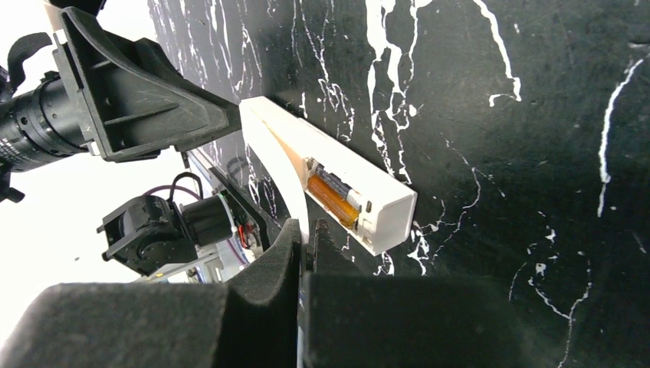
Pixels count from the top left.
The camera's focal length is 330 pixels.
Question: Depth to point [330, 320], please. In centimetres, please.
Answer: 3.1 centimetres

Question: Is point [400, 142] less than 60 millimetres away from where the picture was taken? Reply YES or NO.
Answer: NO

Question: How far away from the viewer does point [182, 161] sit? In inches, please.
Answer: 28.3 inches

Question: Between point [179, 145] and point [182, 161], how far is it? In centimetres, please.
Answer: 46.8 centimetres

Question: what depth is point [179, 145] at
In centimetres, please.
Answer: 28.7 centimetres

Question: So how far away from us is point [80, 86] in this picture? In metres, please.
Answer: 0.225 metres

